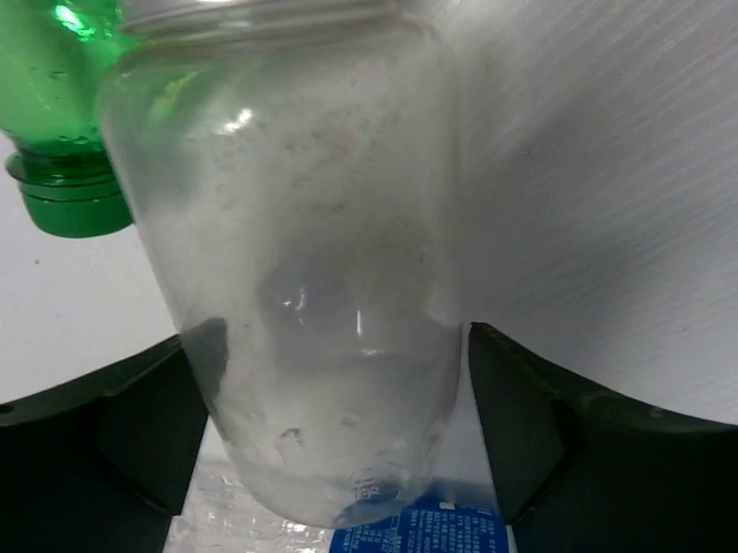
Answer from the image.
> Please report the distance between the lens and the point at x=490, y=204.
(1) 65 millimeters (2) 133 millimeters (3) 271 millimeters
2
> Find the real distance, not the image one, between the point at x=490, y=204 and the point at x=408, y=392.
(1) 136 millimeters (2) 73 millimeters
2
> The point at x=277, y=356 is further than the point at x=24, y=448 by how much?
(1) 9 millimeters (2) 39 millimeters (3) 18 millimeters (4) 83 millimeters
4
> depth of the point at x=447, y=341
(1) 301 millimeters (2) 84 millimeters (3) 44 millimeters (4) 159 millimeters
4
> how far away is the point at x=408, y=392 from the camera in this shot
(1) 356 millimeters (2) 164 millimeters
2
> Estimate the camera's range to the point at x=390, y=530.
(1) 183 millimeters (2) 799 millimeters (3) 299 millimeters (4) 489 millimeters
1
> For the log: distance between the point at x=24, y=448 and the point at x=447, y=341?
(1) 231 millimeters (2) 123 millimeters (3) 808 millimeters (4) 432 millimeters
2
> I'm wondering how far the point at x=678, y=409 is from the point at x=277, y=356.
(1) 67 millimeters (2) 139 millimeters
2
